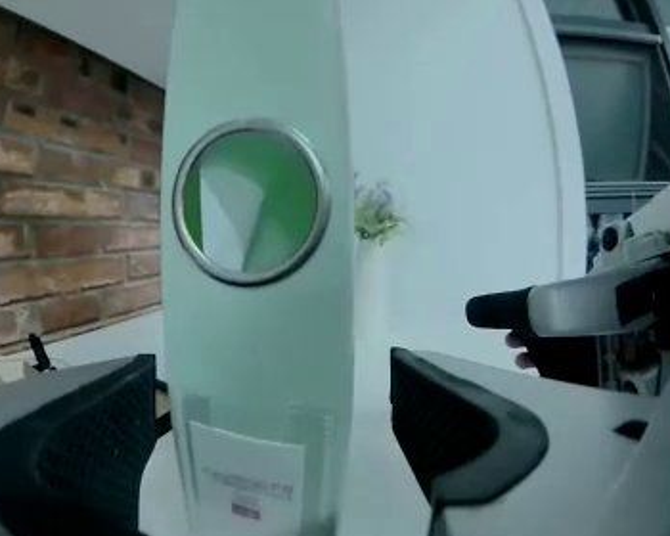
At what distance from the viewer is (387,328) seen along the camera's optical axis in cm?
65.3

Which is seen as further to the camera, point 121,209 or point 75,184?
point 121,209

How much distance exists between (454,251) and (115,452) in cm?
70.0

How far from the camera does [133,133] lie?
1.376ft

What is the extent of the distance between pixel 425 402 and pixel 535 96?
86.2 cm

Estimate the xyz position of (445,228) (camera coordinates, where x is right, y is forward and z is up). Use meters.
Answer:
(0.255, 0.668, 0.085)

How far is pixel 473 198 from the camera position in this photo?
65.7 cm

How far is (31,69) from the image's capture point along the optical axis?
0.204 m

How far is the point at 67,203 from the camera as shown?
316 millimetres

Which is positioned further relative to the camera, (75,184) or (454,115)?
(454,115)

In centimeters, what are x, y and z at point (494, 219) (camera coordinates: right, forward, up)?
(37.6, 65.5, 10.2)

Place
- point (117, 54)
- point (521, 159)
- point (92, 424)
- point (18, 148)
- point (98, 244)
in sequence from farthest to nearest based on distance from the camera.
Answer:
point (521, 159) → point (98, 244) → point (117, 54) → point (18, 148) → point (92, 424)

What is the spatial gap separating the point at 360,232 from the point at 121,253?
46.1 centimetres

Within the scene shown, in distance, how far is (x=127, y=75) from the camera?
14.70 inches

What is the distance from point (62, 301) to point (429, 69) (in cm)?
93.2

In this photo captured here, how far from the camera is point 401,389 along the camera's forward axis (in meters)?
0.089

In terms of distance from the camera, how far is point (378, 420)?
29.7 cm

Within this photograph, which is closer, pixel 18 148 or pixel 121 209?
pixel 18 148

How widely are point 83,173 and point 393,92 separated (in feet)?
2.333

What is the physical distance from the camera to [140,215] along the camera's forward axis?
47.0 centimetres

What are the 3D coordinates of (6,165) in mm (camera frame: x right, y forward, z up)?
(-418, 211, 115)

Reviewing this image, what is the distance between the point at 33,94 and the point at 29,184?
0.134m

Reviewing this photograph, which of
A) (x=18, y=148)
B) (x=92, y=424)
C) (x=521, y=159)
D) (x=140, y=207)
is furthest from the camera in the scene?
(x=521, y=159)
